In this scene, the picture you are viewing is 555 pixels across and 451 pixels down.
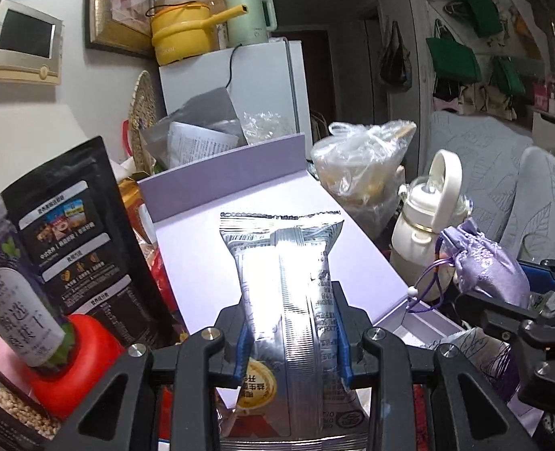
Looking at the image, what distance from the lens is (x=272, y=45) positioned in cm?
68.9

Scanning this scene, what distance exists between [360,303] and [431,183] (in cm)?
15.9

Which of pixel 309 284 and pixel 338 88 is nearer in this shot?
pixel 309 284

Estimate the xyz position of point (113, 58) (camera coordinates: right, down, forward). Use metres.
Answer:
(-0.493, -0.485, 0.483)

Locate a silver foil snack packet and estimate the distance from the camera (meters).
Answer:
[287,296], 0.088 meters

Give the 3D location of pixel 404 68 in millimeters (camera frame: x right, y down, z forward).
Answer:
(1021, -1285, 1523)

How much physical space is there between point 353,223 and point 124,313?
11.18 inches

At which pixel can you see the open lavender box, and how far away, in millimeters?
(251, 200), 307 millimeters

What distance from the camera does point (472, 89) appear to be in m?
1.32

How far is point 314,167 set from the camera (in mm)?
373

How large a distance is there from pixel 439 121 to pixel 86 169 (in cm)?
98.0

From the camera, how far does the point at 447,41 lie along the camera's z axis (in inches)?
41.37

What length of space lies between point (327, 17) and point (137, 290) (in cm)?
370.9

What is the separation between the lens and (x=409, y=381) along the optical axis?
2.07 inches

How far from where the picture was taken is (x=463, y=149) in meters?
0.61

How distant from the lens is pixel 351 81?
9.349 ft

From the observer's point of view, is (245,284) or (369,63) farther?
(369,63)

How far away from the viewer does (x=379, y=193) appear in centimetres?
36.0

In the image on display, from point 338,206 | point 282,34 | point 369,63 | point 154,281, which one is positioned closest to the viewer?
point 154,281
